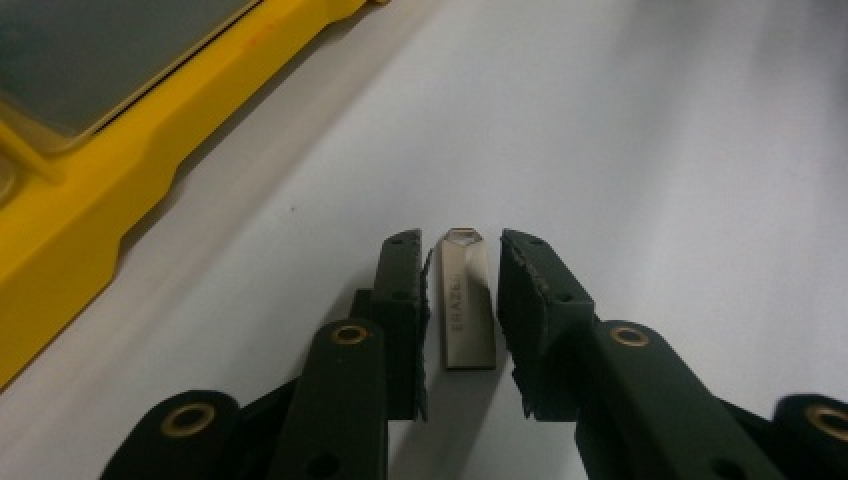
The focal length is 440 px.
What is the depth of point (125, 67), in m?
0.11
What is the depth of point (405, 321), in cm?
7.5
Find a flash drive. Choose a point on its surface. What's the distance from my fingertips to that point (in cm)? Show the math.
Where the fingertips would meet: pixel (461, 269), depth ≈ 11.4 cm
Flash drive: pixel (465, 309), depth ≈ 9.5 cm
Ahead = object depth - fingertip depth = 9.5 - 11.4 = -1.9 cm
Right of the fingertips ≈ -0.1 cm
Down from the fingertips ≈ 0.8 cm
Distance = √(ahead² + right² + down²) = √((-1.9)² + (-0.1)² + 0.8²) = 2.1 cm
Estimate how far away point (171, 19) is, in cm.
11.3
